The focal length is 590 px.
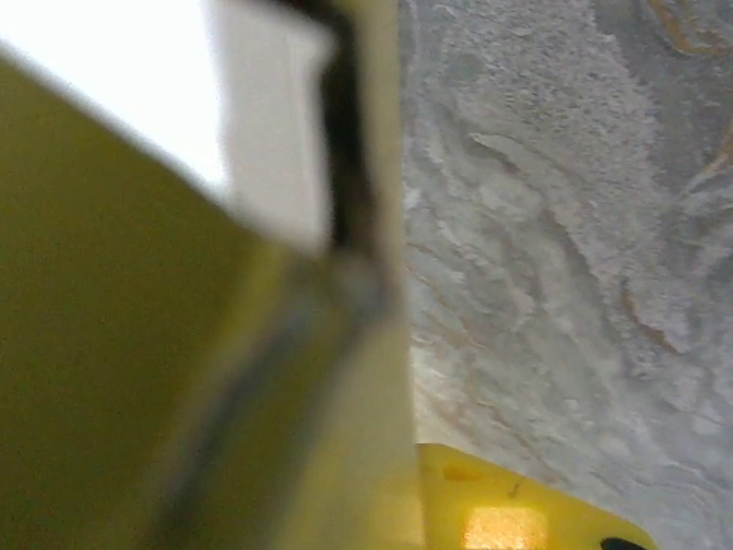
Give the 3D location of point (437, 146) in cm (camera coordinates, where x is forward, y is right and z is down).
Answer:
(21.7, 2.7, -4.8)

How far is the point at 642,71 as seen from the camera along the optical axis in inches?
7.63

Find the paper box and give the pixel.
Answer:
(86, 370)

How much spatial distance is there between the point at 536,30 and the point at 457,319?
11.4 centimetres

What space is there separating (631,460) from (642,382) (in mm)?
38

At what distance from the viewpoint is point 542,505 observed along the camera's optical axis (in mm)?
71

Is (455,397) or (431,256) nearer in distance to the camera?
(431,256)

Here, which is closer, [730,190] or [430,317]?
[730,190]

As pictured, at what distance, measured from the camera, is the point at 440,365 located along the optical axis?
24.9 cm

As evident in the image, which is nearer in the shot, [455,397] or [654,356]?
[654,356]

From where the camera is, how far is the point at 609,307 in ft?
0.741

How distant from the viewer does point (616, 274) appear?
0.724 ft

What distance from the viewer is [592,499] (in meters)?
0.258

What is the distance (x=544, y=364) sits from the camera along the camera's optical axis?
0.786ft

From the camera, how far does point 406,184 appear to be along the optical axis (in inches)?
8.83

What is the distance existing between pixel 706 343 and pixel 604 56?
119 millimetres

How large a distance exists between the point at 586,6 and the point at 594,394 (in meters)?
0.151

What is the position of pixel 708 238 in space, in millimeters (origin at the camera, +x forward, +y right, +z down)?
(209, 127, -14)
